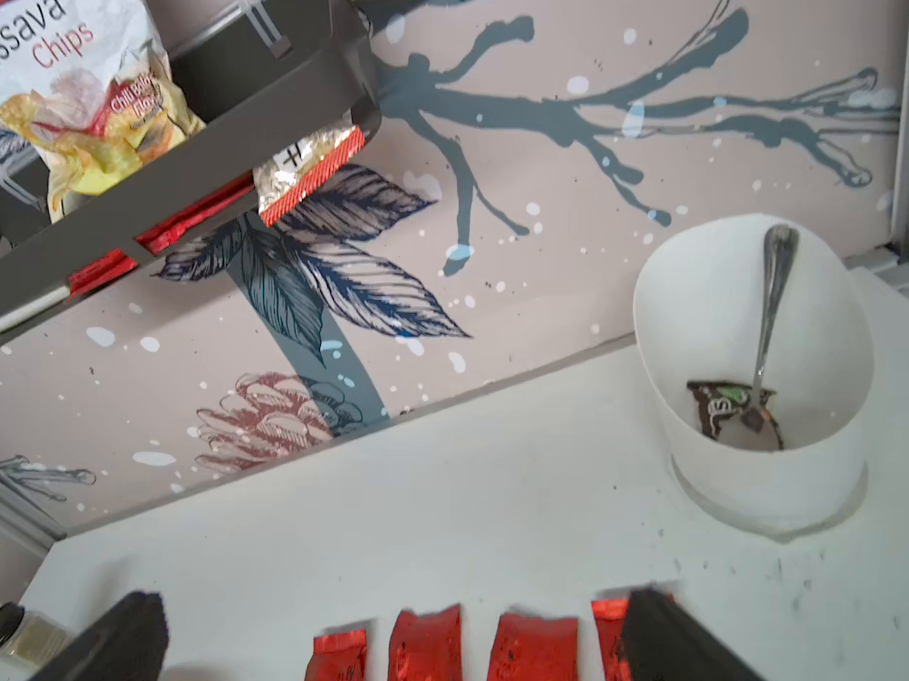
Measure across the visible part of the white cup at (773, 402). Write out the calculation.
True size ≈ 20.2 cm
Edge pixels: (717, 220), (811, 526)
Apparent size = sqrt((811 - 717)^2 + (526 - 220)^2) = 320 px
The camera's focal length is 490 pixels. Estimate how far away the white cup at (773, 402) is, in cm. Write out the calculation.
Distance from the camera = focal length * true size / apparent size = 490 * 20.2 / 320 = 30.9 cm
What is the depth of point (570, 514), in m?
0.421
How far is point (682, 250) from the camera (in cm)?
33.5
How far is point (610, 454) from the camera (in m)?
0.443
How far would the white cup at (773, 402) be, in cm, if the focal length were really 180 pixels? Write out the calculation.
Distance from the camera = focal length * true size / apparent size = 180 * 20.2 / 320 = 11.4 cm
